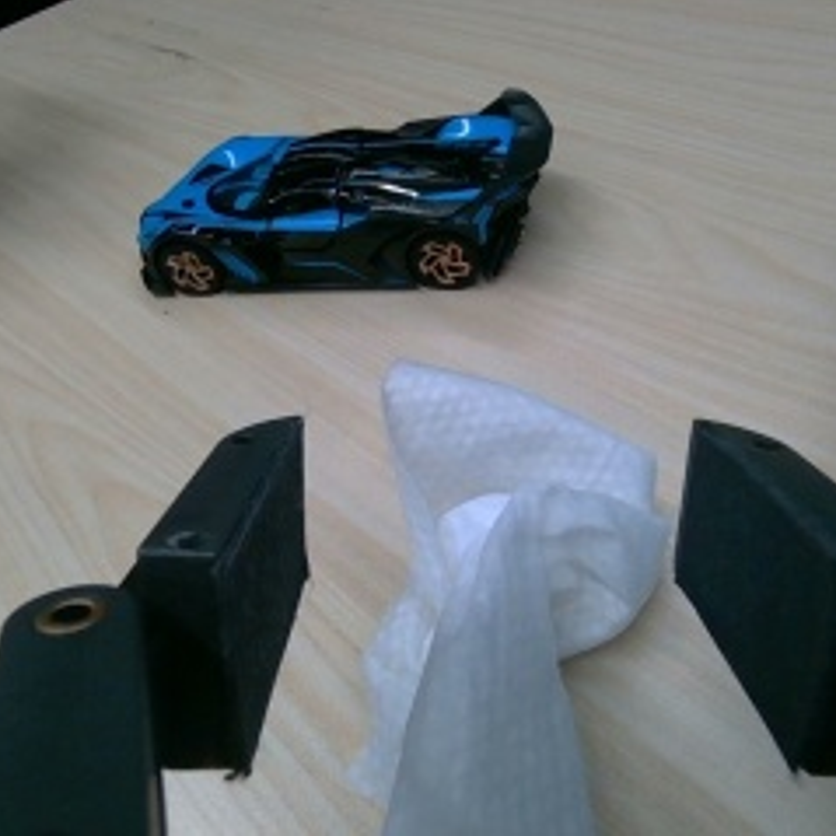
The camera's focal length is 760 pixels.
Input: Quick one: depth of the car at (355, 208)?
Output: It's 23.9 centimetres away.
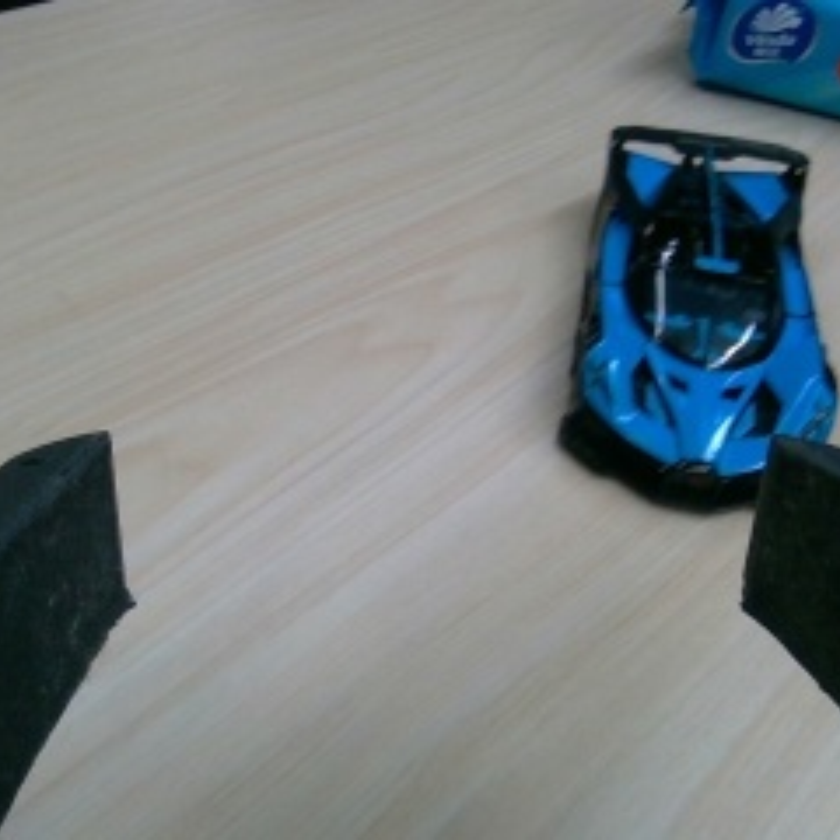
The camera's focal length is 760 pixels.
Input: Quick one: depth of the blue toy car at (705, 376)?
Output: It's 20.1 centimetres away.
